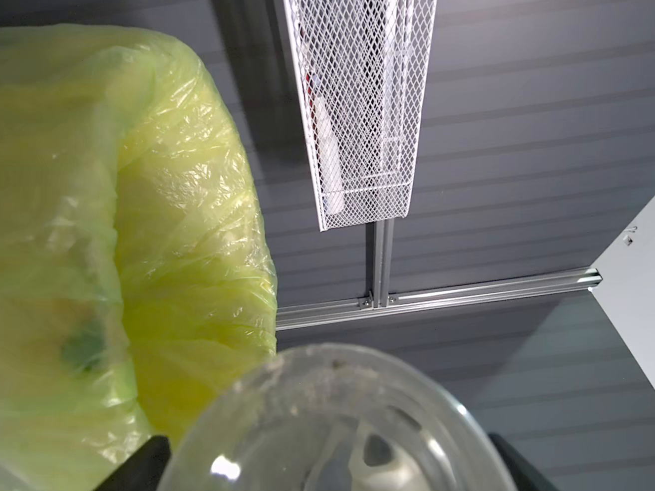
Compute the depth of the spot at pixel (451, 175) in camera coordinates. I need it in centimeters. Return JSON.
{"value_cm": 53.3}
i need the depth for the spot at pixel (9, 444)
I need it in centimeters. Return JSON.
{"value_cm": 10.6}
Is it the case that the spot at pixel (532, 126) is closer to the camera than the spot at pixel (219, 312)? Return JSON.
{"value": false}
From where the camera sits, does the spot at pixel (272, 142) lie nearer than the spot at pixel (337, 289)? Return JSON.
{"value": true}
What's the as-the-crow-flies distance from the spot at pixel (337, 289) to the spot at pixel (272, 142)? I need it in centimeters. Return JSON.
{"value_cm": 37.8}
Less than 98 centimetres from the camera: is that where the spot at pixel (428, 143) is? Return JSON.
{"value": true}
